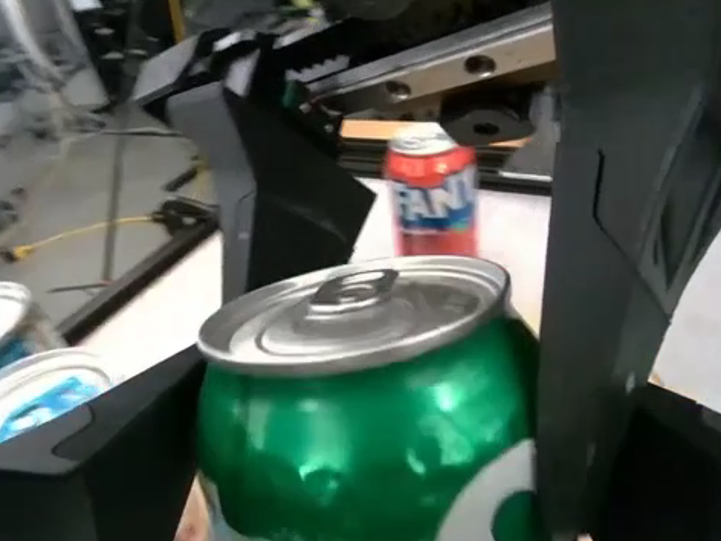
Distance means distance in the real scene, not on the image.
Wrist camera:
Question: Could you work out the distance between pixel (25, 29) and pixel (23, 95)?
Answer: 47.8 cm.

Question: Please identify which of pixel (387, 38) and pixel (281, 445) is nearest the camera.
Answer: Pixel (281, 445).

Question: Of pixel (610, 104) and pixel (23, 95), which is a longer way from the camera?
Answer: Pixel (23, 95).

